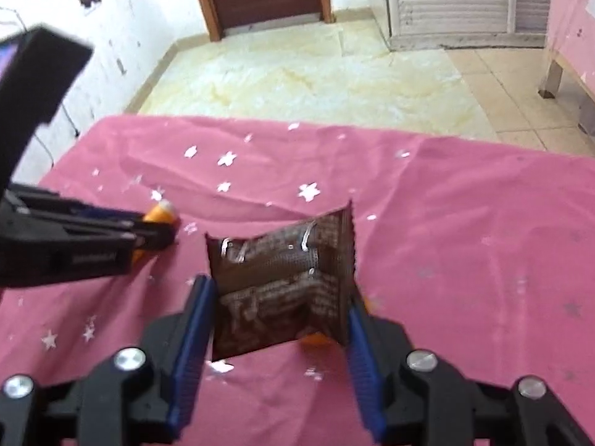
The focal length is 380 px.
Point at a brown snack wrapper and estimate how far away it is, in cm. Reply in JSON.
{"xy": [286, 282], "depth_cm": 11.8}
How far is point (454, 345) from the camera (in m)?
0.161
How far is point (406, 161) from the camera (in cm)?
25.7
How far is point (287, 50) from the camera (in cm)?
224.6
